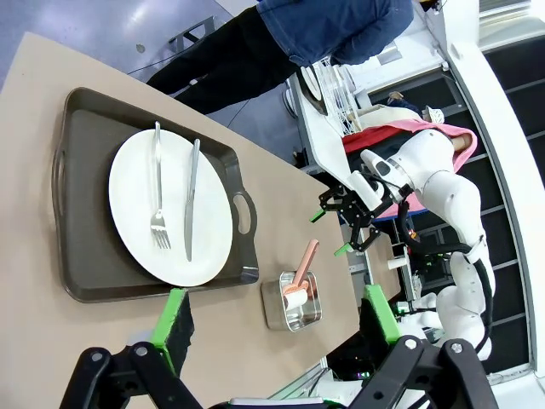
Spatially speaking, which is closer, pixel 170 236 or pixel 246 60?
pixel 170 236

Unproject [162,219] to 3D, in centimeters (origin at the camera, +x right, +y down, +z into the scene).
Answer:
(-16.3, 1.5, 44.1)

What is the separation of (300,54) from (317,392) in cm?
119.5

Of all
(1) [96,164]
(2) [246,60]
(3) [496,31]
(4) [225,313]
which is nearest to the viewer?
(1) [96,164]

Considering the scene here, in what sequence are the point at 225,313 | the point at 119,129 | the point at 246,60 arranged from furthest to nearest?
1. the point at 246,60
2. the point at 225,313
3. the point at 119,129

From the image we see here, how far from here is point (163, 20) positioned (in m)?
1.836

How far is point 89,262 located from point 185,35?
6.444ft

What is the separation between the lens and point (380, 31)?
87.6 cm

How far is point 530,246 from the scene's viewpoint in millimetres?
3121

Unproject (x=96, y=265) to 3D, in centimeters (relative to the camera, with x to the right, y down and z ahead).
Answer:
(-21.8, 7.0, 33.8)

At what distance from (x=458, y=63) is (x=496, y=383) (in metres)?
4.683

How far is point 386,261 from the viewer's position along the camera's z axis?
247.3cm

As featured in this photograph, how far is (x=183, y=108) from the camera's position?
582 mm

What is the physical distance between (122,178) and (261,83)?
0.883 metres

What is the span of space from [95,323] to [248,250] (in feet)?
1.125

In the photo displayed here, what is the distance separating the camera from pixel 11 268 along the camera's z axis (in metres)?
0.241

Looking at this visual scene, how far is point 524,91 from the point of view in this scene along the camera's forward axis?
125.22 inches

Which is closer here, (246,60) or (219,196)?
(219,196)

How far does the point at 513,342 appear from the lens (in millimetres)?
3220

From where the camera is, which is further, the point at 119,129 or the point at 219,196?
the point at 219,196

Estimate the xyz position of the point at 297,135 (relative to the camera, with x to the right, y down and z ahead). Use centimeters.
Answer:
(30.3, -86.3, 356.9)

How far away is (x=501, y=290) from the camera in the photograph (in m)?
3.555

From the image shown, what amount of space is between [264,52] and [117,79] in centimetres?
71.8
